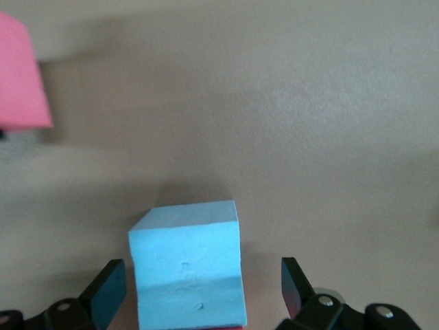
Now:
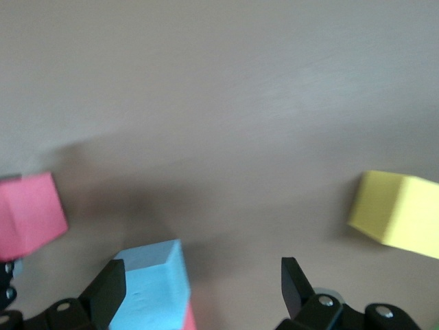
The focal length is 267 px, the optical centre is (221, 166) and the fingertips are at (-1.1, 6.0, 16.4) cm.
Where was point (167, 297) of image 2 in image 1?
[230, 273]
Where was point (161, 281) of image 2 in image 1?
[225, 247]
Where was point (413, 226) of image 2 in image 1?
out of view
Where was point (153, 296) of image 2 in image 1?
[211, 270]
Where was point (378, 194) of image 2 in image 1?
out of view
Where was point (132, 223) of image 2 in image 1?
[174, 170]
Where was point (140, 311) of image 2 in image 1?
[189, 292]
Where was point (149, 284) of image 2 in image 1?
[206, 250]
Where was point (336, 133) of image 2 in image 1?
out of view
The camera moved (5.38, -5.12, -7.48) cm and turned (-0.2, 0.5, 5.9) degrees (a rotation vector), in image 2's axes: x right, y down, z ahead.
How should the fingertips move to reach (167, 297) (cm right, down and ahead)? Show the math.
In image 1: (230, 273)
Lens distortion: small
Without the rotation = (230, 273) rotated by (0.2, -0.5, -5.9) degrees = (239, 271)
Parallax in x = 239 - 167 = 72 px
Pixels from centre = 239 - 221 = 18 px
Depth = (focal length · move right - pixels from centre · move ahead) / parallax = (267 · 5.38 - 18 · (-7.48)) / 72 = (1436.46 - (-134.64)) / 72 = 1571.1 / 72 = 21.8 cm
Right of the camera ≈ -4.5 cm
Down from the camera ≈ 10.9 cm
Offset = (right, down, depth) - fingertips = (-4.5, 10.9, 21.8) - (-1.1, 6.0, 16.4) = (-3.4, 4.9, 5.4) cm
Between the fingers? no
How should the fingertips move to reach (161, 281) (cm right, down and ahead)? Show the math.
In image 1: (225, 247)
Lens distortion: small
Without the rotation = (225, 247) rotated by (0.2, -0.5, -5.9) degrees = (231, 245)
Parallax in x = 231 - 161 = 70 px
Pixels from centre = 231 - 221 = 10 px
Depth = (focal length · move right - pixels from centre · move ahead) / parallax = (267 · 5.38 - 10 · (-7.48)) / 70 = (1436.46 - (-74.8)) / 70 = 1511.26 / 70 = 21.6 cm
Right of the camera = (x - centre x) · depth / focal length = (161 - 221) · 21.6 / 267 = -4.9 cm
Down from the camera = (y - centre y) · depth / focal length = (281 - 166) · 21.6 / 267 = 9.3 cm
Offset = (right, down, depth) - fingertips = (-4.9, 9.3, 21.6) - (-1.1, 6.0, 16.4) = (-3.8, 3.3, 5.2) cm
Between the fingers? no
